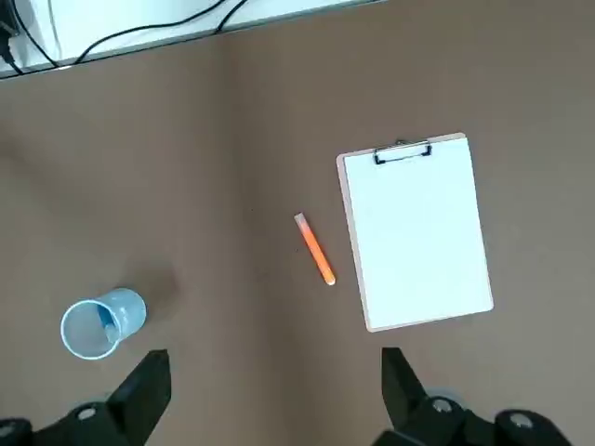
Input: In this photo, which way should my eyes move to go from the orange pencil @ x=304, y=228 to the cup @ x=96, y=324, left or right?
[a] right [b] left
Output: [b]
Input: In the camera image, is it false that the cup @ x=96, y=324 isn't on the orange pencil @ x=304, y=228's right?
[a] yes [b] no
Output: [b]
